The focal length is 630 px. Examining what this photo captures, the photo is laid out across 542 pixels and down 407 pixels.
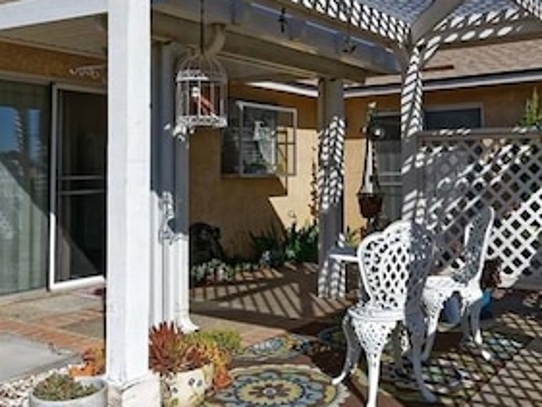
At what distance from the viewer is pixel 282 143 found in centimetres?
1063

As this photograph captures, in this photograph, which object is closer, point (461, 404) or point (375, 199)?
point (461, 404)

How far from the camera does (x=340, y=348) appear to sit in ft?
17.5

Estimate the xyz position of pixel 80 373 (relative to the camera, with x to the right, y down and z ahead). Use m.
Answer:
(-1.14, 1.01, 4.11)

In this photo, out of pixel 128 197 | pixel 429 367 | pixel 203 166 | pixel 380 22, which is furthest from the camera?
pixel 203 166

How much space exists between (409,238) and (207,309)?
133 inches

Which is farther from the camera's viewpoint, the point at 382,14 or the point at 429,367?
the point at 382,14

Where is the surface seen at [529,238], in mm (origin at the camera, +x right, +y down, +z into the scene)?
(2908, 387, 6876)

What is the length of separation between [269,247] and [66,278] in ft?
10.5

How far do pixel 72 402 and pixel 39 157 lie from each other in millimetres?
4175

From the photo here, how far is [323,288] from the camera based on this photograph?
288 inches

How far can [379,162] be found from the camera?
1025 centimetres

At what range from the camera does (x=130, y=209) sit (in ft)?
12.3

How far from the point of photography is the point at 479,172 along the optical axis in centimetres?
699

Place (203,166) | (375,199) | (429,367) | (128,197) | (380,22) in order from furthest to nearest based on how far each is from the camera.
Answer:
(203,166), (375,199), (380,22), (429,367), (128,197)

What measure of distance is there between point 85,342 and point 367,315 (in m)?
2.71

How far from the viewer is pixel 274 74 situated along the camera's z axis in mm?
7537

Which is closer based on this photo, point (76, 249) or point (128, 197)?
point (128, 197)

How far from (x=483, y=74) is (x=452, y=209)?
106 inches

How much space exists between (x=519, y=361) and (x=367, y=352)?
1.61 metres

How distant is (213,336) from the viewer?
5038 mm

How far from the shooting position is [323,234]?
7.41m

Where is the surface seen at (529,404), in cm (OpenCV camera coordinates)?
(166, 127, 403)
